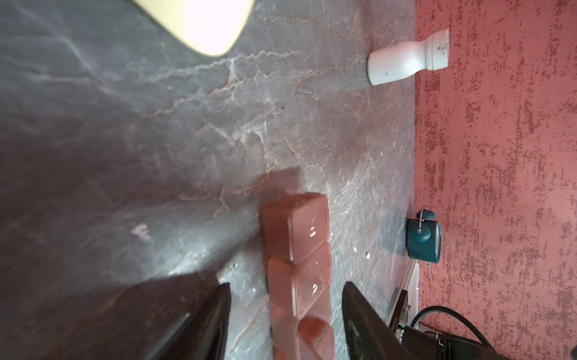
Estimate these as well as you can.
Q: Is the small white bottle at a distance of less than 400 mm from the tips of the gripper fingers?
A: yes
